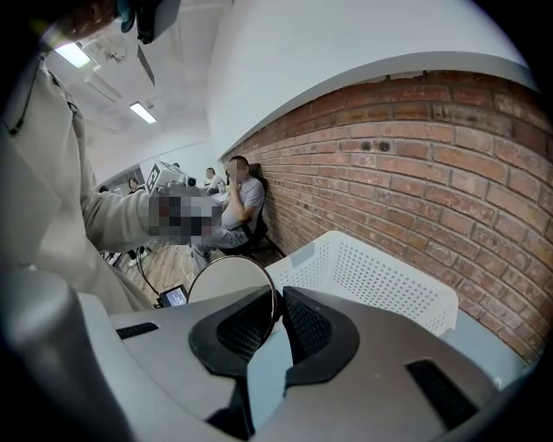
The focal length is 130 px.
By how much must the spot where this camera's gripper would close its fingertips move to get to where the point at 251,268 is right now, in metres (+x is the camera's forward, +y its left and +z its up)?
(0.005, 0.015, 0.011)

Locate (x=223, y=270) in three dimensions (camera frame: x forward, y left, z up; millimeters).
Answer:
(119, 53, -49)

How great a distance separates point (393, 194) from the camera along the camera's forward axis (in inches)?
16.46

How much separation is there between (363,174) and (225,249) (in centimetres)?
119.3

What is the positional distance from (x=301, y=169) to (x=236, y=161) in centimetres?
71.5

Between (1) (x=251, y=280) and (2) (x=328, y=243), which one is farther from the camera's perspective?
(2) (x=328, y=243)

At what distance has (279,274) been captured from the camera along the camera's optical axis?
321 millimetres

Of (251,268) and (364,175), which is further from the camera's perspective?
(364,175)

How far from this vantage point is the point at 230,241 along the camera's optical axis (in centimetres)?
112.3

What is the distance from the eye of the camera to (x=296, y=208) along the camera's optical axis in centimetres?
103.5

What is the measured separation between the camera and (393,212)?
43.7 centimetres

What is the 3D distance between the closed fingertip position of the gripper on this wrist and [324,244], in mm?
317

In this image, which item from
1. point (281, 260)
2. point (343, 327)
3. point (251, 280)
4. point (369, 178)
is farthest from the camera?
point (369, 178)

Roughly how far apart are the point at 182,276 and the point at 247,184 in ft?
4.446

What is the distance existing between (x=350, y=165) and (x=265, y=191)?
95.2cm

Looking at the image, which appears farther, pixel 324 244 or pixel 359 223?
pixel 359 223

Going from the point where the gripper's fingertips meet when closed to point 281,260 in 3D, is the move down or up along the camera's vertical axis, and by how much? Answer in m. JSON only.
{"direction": "down", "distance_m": 0.045}

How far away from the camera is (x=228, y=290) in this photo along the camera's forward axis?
11.5cm

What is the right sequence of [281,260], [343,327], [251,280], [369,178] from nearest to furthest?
[343,327]
[251,280]
[281,260]
[369,178]

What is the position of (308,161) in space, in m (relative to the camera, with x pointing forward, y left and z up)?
(0.769, -0.196, 0.381)

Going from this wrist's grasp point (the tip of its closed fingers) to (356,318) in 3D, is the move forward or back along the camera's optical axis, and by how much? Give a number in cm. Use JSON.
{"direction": "back", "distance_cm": 5.5}

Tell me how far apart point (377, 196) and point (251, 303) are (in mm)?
633

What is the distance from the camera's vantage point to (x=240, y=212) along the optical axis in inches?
45.58

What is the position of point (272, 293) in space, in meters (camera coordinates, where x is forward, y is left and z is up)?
(0.095, 0.003, -0.057)

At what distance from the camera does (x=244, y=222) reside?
1.147 m

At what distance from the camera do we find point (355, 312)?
5.7 centimetres

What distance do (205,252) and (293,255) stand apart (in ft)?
3.614
